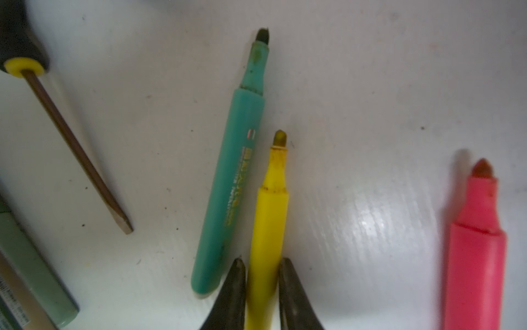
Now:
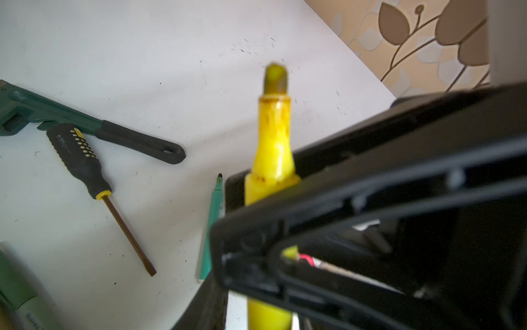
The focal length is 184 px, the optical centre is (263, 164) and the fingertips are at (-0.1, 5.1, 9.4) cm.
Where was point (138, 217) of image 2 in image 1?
[97, 125]
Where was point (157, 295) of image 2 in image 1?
[137, 265]
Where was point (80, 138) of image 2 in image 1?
out of view
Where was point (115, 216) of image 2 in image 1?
[52, 115]
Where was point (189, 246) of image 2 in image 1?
[184, 205]
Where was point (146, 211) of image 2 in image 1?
[109, 114]
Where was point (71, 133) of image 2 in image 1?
out of view
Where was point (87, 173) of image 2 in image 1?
out of view
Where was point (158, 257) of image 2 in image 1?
[135, 207]
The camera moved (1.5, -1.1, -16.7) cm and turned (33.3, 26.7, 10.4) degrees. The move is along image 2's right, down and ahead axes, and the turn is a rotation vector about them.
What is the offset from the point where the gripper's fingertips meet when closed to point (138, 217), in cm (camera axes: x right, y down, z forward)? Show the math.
In image 1: (97, 125)
Lens distortion: small
Without the rotation = (97, 125) rotated by (-33.3, -26.7, -10.4) degrees = (-284, 353)
Shift in x = -284 - 138 = -422 px
Pixels from centre = -284 - 263 = -547 px
Depth = (focal length * move right - pixels from centre * move ahead) / shift = (184 * 1.5 - (-547) * (-16.7)) / (-422) = (276 - 9134.9) / (-422) = -8858.9 / (-422) = 21.0 cm
Right of the camera ≈ -14.3 cm
Down from the camera ≈ 5.7 cm
Offset = (right, down, depth) - fingertips = (-14.3, 5.7, 21.0) - (-0.1, 5.1, 9.4) = (-14.2, 0.6, 11.6) cm
Between the fingers? no
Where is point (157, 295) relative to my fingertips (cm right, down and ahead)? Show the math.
In image 1: (137, 265)
Lens distortion: small
Without the rotation = (137, 265) rotated by (-33.3, -26.7, -10.4) degrees = (-762, 1476)
Shift in y = 1476 - 295 = 1181 px
Pixels from centre = 1476 - 164 = 1312 px
Depth = (focal length * move down - pixels from centre * move ahead) / shift = (184 * (-1.1) - 1312 * (-16.7)) / 1181 = (-202.4 - (-21910.4)) / 1181 = 21708 / 1181 = 18.4 cm
Right of the camera ≈ -10.6 cm
Down from the camera ≈ 12.2 cm
Offset = (right, down, depth) - fingertips = (-10.6, 12.2, 18.4) - (-0.1, 5.1, 9.4) = (-10.5, 7.1, 9.0) cm
Between the fingers? no
